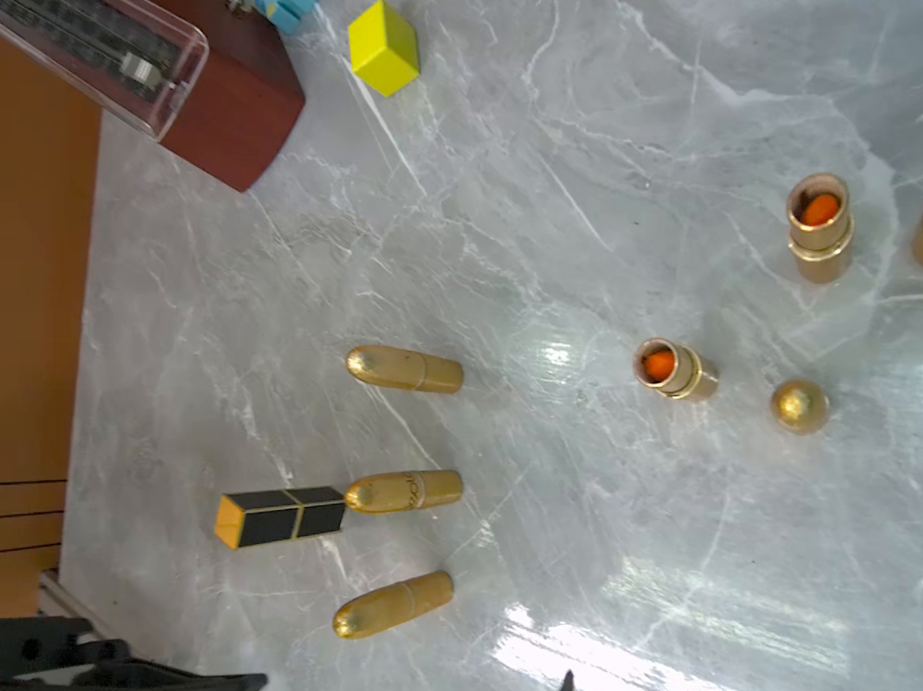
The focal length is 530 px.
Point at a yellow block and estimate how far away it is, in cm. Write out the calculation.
Position in the image: (386, 59)
Opposite edges: (355, 73), (411, 27)
Span in pixels = √((411 − 355)² + (73 − 27)²) = 72 px
True span ≈ 4.4 cm
Depth = focal length × true span / span in pixels = 530 × 4.4 / 72 = 32.4 cm
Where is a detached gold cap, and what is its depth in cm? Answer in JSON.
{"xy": [418, 488], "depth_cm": 27.0}
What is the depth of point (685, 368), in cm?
18.8
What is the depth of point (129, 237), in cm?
53.8
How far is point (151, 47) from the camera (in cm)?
34.4
